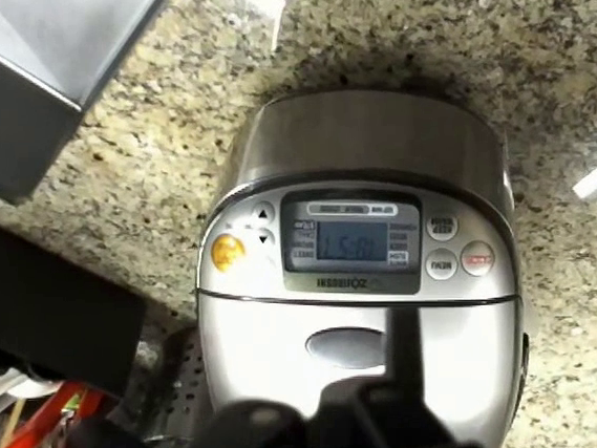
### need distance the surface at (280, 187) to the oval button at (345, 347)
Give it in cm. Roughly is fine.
The oval button at (345, 347) lies at a distance from the surface at (280, 187) of about 11 centimeters.

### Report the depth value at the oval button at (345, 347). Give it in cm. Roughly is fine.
The camera sees the oval button at (345, 347) at a depth of 48 centimeters.

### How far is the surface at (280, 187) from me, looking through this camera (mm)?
The surface at (280, 187) has a depth from the camera of 471 millimeters.

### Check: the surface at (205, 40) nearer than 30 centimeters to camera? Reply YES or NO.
NO

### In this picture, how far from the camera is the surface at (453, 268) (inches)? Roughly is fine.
The z-distance from the camera to the surface at (453, 268) is 18 inches.

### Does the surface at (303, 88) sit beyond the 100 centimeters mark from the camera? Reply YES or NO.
NO

